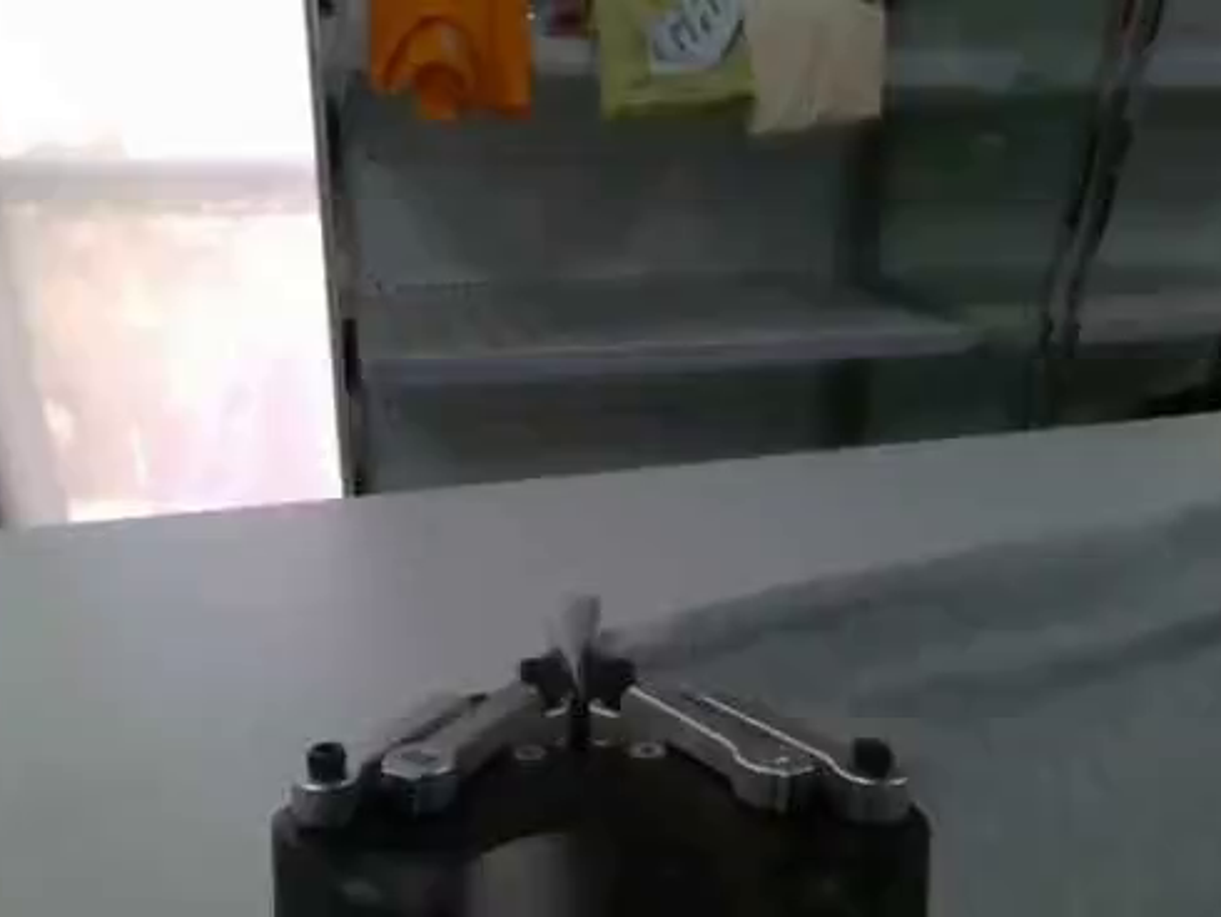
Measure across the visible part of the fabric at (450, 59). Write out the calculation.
Real size ≈ 17.8 cm
Edges: (370, 59), (529, 59)
Size in the image = 529 − 370 = 159 px
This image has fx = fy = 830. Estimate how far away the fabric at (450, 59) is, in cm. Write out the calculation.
Depth = focal length × real size ÷ size in the image = 830 × 17.8 ÷ 159 = 92.9 cm
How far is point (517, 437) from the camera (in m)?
1.480
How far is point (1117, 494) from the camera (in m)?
0.513
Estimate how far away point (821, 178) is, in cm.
146.6
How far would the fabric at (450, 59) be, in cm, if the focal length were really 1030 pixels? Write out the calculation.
Depth = focal length × real size ÷ size in the image = 1030 × 17.8 ÷ 159 = 115.3 cm
